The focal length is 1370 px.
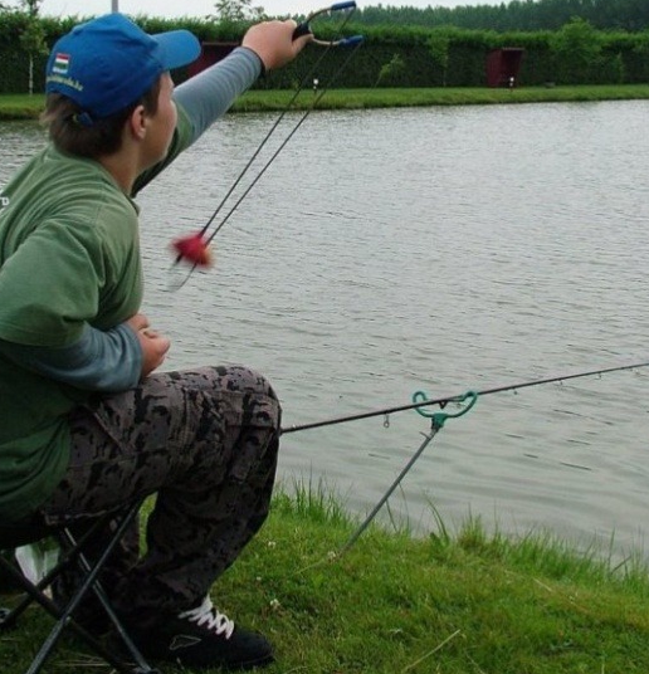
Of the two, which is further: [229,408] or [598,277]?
[598,277]

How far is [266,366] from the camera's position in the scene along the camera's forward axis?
8.76m

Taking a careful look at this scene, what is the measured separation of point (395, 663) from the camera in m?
3.28

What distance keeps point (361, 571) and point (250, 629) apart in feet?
1.68

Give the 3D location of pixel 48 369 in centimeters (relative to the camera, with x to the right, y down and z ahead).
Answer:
(-53, 6, 263)

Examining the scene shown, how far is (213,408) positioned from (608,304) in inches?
323

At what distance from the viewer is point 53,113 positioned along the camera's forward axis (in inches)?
110

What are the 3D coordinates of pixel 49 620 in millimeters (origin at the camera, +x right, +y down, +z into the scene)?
(-716, 739, 3562)

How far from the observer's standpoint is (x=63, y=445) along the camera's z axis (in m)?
2.77

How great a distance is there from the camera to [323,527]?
4.86 m

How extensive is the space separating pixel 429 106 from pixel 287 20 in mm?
42383

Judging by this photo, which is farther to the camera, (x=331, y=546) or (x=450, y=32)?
(x=450, y=32)

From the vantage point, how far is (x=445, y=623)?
3518 mm

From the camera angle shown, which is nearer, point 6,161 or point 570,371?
point 570,371

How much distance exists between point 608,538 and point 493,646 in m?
2.56

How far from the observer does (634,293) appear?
1122cm

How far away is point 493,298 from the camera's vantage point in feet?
36.1

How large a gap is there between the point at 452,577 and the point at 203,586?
96 centimetres

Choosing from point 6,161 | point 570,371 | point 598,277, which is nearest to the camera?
point 570,371

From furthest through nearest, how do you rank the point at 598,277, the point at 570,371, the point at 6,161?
the point at 6,161 → the point at 598,277 → the point at 570,371

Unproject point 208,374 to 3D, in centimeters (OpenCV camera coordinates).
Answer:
(-26, 8, 304)

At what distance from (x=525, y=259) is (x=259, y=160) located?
11.4 m

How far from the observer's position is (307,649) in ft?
11.0
